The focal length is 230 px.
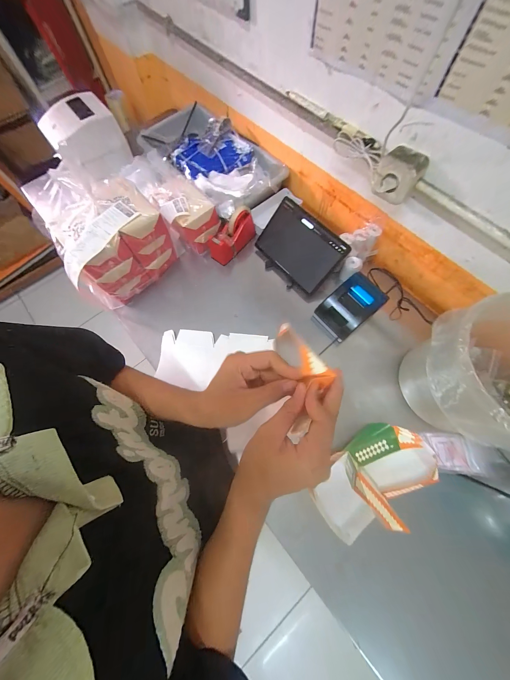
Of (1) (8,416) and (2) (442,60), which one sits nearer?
(1) (8,416)

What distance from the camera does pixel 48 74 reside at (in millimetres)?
1141

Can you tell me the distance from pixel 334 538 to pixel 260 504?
1105 mm

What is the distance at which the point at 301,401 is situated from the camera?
0.246 metres

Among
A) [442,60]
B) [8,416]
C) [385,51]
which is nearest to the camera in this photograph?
[8,416]

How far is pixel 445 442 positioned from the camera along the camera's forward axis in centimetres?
52.9

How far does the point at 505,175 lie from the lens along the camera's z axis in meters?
0.392

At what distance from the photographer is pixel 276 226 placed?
68.2 centimetres

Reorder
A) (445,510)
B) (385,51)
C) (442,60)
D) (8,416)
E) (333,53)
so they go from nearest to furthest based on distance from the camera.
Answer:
(8,416) < (442,60) < (385,51) < (333,53) < (445,510)

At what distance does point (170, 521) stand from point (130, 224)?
23.07 inches

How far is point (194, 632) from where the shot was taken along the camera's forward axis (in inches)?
9.07

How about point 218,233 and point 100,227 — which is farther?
point 218,233

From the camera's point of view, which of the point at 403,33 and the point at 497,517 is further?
the point at 497,517

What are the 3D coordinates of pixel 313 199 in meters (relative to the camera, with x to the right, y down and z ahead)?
(0.184, -0.442, 0.740)

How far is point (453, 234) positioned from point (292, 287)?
376 millimetres

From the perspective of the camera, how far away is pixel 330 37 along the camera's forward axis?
17.59 inches

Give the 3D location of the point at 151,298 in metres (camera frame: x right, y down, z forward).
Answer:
(-0.315, -0.128, 0.714)

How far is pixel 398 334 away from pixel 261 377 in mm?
609

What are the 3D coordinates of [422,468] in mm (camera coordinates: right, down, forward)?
(299, 228, 418)

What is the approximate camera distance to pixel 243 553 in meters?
0.252

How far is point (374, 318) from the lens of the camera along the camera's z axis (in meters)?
0.745

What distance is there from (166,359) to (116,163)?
74.5 centimetres

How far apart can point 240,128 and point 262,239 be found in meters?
0.379
